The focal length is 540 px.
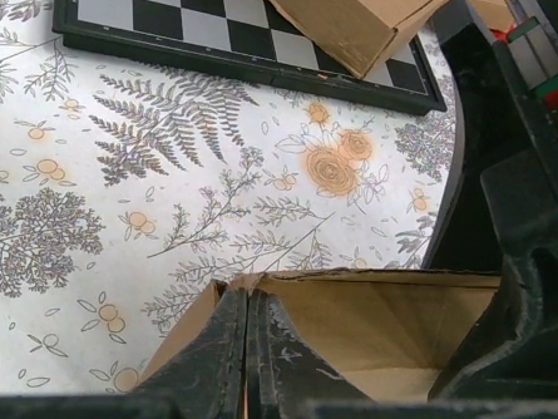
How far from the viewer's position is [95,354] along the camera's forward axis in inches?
10.33

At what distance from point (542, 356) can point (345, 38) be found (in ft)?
1.096

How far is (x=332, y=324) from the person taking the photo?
15.5cm

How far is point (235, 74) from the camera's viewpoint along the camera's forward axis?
40.6 centimetres

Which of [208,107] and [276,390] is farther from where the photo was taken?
[208,107]

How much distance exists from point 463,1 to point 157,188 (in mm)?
224

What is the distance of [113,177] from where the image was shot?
323 mm

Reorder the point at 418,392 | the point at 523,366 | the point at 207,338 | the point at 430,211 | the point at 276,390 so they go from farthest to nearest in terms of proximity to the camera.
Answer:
the point at 430,211 → the point at 418,392 → the point at 523,366 → the point at 207,338 → the point at 276,390

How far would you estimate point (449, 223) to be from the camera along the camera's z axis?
0.188m

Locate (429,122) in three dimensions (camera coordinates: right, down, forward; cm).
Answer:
(13.3, -7.7, 48.8)

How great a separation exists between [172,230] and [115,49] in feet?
0.451

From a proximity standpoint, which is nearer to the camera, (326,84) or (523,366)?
(523,366)

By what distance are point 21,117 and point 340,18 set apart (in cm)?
24.3

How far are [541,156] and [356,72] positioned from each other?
35.0cm

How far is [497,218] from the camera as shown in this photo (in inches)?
4.10

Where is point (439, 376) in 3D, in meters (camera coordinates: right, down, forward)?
(0.051, 0.054, 0.172)

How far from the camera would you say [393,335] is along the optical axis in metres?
0.164

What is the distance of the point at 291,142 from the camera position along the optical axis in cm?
40.2

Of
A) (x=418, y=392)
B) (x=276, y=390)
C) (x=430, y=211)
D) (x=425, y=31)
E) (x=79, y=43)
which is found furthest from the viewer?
(x=425, y=31)

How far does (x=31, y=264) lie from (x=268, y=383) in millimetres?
231

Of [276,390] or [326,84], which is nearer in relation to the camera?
[276,390]

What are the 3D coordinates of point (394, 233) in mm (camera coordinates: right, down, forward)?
(83, 18, 394)

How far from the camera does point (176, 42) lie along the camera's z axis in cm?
37.9
